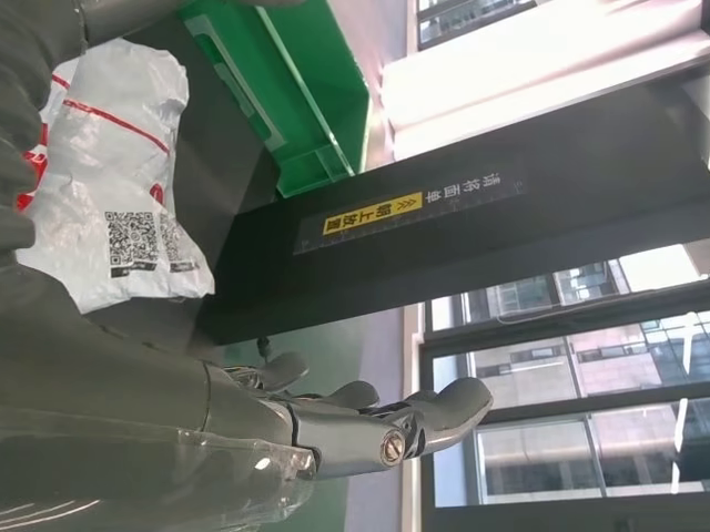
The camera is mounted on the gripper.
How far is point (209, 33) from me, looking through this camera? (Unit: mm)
428
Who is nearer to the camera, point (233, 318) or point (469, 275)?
point (469, 275)
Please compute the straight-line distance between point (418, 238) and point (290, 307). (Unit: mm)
96
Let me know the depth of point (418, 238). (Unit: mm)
300
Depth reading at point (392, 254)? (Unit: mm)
301
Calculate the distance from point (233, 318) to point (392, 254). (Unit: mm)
122
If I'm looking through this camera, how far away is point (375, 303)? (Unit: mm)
304
